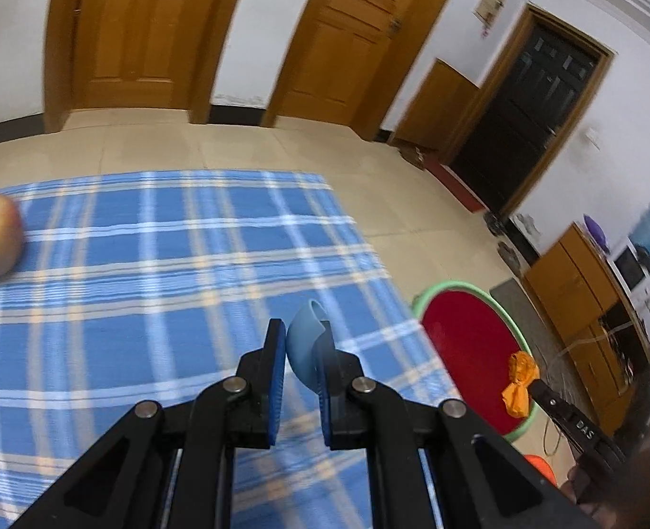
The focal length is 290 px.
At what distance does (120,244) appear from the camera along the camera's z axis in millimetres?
211

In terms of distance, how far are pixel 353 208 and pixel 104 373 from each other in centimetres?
137.6

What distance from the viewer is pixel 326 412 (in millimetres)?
76

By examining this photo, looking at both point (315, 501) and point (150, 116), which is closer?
point (315, 501)

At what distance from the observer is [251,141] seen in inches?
59.22

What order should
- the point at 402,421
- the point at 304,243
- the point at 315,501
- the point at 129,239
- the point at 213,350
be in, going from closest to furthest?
1. the point at 402,421
2. the point at 315,501
3. the point at 213,350
4. the point at 129,239
5. the point at 304,243

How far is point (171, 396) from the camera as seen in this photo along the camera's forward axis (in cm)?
16.1

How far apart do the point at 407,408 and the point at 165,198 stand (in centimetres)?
29.2

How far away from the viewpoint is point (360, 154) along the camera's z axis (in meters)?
1.946

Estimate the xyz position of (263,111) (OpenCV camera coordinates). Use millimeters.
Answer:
(-367, -934, 1587)

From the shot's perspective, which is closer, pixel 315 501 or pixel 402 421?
pixel 402 421

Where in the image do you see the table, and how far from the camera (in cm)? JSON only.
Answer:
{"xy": [140, 320], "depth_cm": 18.3}

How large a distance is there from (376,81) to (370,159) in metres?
0.690

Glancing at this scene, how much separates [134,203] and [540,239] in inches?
104.19

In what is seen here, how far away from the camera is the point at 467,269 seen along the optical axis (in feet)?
5.015

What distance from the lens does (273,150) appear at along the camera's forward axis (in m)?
1.525

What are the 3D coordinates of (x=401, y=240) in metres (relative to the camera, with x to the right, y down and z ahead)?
(0.382, -0.117, 1.429)

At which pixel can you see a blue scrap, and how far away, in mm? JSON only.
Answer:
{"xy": [304, 343], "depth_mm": 116}

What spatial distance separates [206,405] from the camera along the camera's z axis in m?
0.066
